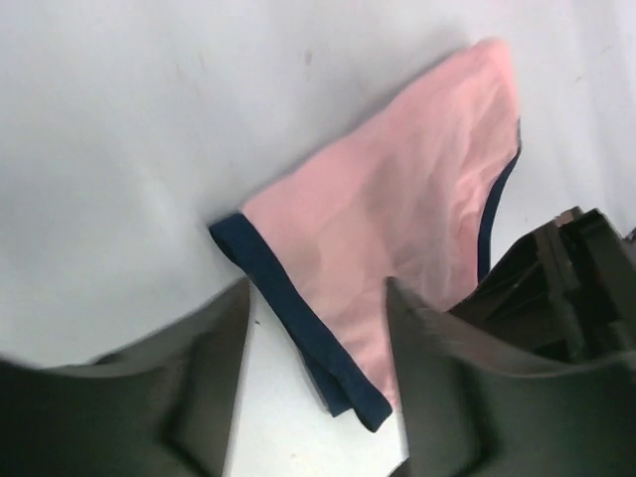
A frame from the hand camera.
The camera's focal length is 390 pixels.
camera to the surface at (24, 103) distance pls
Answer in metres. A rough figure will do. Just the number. 0.15
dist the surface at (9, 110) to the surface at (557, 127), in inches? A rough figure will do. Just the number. 15
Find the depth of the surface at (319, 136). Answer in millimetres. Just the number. 219
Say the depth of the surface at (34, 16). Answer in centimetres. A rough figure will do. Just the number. 16
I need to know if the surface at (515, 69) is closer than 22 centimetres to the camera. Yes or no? no
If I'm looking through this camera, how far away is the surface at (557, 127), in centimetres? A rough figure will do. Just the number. 33
